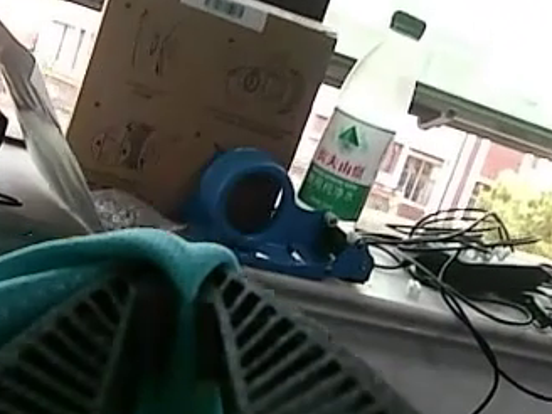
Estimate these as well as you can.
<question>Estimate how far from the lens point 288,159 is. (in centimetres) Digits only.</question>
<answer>71.1</answer>
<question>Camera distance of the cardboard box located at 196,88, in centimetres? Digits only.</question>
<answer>67.2</answer>
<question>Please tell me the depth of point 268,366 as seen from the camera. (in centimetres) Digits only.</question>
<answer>10.5</answer>
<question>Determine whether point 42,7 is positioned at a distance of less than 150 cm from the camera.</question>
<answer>yes</answer>
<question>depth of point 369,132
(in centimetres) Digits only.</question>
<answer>73.7</answer>
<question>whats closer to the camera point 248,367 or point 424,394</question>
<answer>point 248,367</answer>
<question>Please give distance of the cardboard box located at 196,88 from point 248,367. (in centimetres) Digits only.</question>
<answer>58.4</answer>
